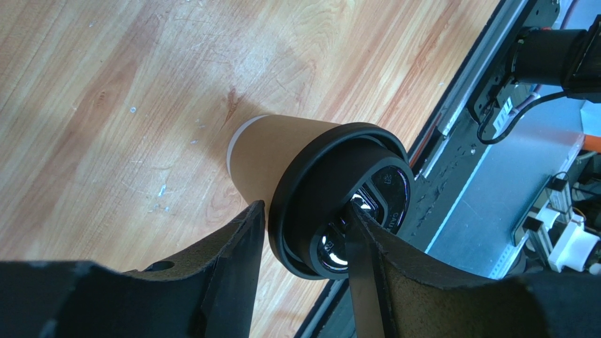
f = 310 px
distance camera the point at 504,167
I need it in mm. Leave out the unit. Answer: 511
How far into the scene is the lid at 338,197, counting from the camera? I need it in mm. Leave out the unit. Answer: 131
Give me the depth of the cup at 272,151. I need it in mm. Leave out the unit. Answer: 161
Does the point at 276,193 appear deeper in the image than the point at 222,66? Reply YES or NO. Answer: NO
